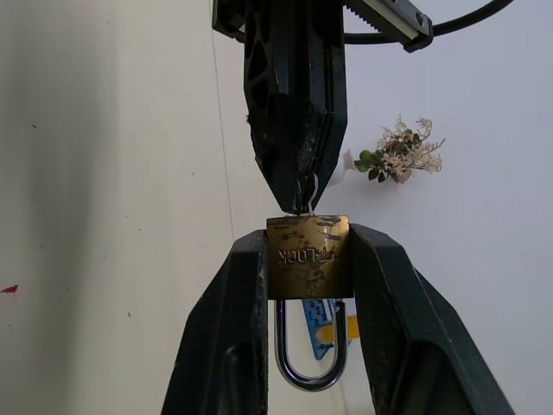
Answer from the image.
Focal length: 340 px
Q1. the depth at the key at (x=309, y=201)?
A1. 11.0 cm

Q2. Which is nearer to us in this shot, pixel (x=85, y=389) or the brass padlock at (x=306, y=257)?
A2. the brass padlock at (x=306, y=257)

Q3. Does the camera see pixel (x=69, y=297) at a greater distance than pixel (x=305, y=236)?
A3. yes

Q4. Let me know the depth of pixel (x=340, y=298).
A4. 9.9 cm

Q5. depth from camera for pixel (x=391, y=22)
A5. 12.0 cm

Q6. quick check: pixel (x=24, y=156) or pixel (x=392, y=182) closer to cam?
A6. pixel (x=24, y=156)

